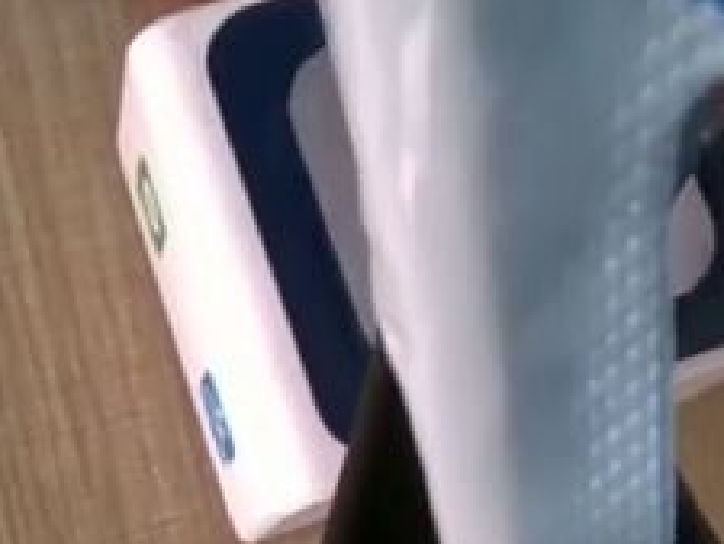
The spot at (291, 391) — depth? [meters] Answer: Roughly 0.164m.
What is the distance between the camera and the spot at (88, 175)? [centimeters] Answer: Roughly 22.4cm.
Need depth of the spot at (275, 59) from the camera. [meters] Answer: Depth: 0.180m.
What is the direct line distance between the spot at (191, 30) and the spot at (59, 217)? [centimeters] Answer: The distance is about 6.0cm.
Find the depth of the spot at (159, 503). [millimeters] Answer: The depth is 205mm.
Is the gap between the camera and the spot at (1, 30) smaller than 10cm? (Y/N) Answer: N
